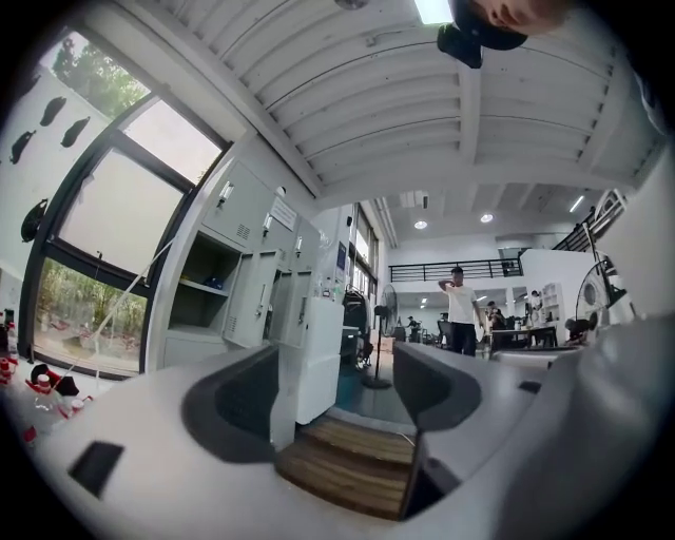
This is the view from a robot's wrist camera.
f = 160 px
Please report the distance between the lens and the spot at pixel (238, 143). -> 104.9 centimetres
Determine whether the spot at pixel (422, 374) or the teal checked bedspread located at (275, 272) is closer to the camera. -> no teal checked bedspread in view
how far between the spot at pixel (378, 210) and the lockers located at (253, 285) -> 557.3 centimetres
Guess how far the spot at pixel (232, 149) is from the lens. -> 100.6 centimetres
